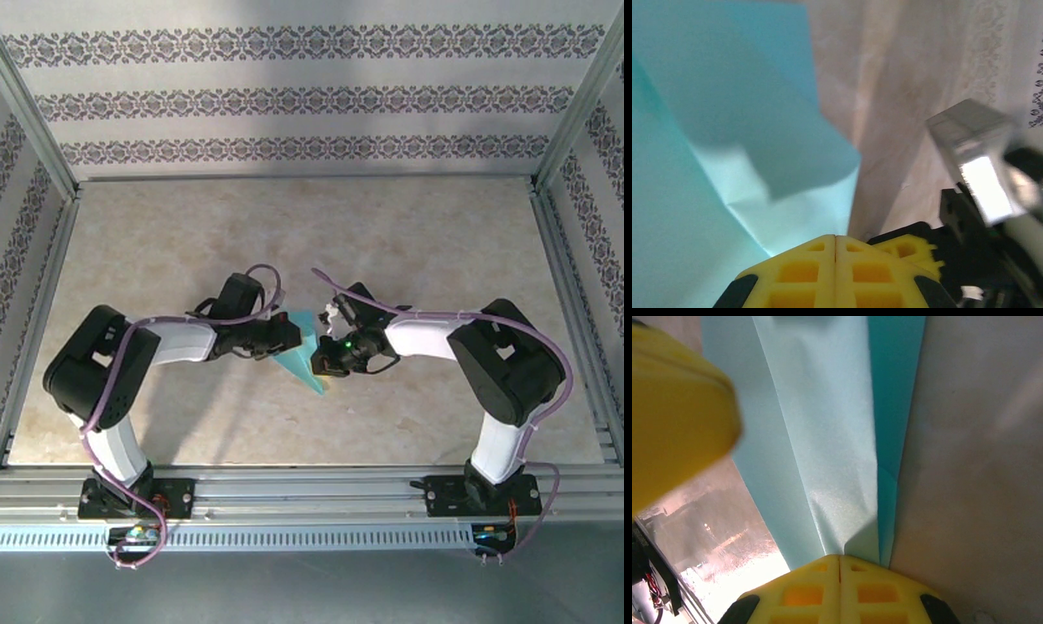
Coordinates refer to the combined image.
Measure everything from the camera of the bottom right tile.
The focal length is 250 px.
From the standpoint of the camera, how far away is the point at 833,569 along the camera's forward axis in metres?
0.078

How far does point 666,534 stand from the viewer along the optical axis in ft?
0.850

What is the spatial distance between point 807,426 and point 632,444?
5.1 cm

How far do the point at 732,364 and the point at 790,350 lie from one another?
0.036 meters

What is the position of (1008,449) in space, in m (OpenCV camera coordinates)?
(0.034, -0.005, 0.050)

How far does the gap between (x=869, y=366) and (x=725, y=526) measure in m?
0.133

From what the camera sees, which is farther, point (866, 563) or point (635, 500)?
point (866, 563)

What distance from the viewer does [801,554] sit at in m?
0.110

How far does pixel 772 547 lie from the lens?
12.4 centimetres

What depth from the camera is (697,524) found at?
188 mm

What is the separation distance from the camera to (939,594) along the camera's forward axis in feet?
0.231

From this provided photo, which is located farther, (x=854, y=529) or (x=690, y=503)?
(x=690, y=503)

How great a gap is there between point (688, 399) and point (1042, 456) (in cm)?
6.7

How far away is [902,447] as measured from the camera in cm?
6.5

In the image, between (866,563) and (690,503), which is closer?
(866,563)

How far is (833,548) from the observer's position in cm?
9.5

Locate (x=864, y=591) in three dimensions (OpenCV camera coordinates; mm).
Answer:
(8, 34, 72)
